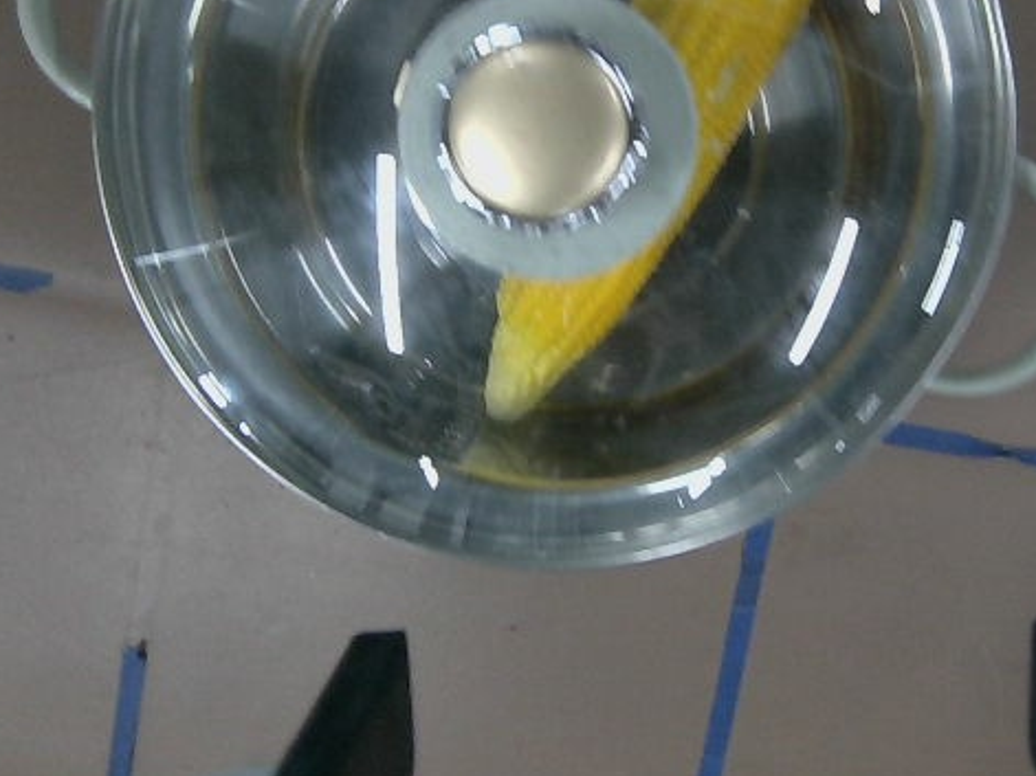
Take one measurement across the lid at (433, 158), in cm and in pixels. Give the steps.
Real size ≈ 24.1 cm
Endpoints: (100, 158), (1010, 158)
Size in pixels = 1010 − 100 = 910 px
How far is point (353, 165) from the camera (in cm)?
34.5
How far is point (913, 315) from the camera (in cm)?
28.9
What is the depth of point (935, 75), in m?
0.280
